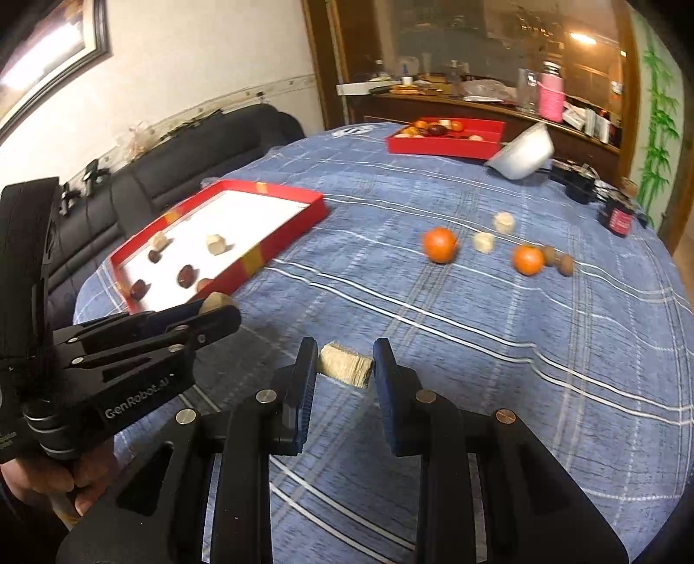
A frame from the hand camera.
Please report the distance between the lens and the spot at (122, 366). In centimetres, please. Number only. 8.1
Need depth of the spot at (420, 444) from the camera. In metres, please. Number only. 0.061
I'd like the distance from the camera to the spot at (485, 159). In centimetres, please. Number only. 39.7
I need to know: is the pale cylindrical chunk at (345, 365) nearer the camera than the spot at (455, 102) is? yes
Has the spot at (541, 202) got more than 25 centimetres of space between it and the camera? yes
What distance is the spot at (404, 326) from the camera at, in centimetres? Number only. 19.8
